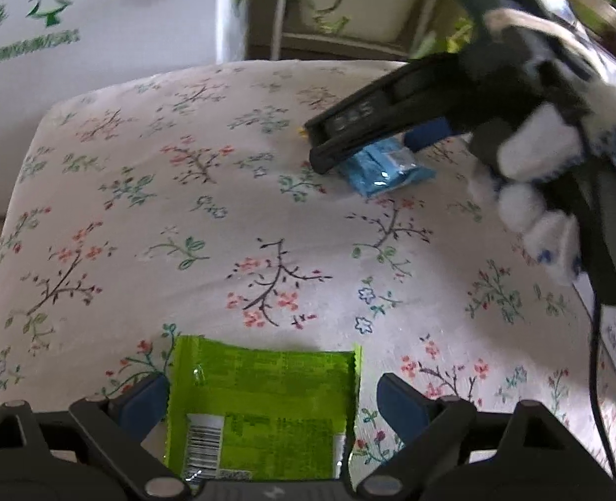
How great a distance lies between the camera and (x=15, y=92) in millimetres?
316

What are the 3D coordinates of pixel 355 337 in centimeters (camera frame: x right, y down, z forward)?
(2.3, 4.1, 17.4)

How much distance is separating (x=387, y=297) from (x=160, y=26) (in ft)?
1.070

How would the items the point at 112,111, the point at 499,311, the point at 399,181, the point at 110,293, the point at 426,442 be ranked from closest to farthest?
1. the point at 426,442
2. the point at 110,293
3. the point at 499,311
4. the point at 399,181
5. the point at 112,111

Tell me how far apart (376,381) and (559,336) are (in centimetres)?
13.7

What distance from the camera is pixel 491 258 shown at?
8.77 inches

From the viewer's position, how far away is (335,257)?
0.201 metres

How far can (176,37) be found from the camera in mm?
311

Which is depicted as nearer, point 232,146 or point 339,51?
point 232,146

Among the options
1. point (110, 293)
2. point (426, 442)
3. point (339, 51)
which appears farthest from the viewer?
point (339, 51)

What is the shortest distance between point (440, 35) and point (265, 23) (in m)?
0.278

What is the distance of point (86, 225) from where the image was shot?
193mm

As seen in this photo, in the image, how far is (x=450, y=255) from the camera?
0.217m

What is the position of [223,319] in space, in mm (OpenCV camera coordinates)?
(-39, 32, 169)

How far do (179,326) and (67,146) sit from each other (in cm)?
19.3

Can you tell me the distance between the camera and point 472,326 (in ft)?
0.619

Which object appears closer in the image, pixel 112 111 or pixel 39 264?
pixel 39 264

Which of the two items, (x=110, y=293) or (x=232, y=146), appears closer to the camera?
(x=110, y=293)

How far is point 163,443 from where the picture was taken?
129 millimetres

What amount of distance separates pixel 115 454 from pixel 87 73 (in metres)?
0.408

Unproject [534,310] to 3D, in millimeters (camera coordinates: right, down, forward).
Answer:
(146, 34, 204)

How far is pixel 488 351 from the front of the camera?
0.181m

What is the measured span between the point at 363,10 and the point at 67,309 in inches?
24.33
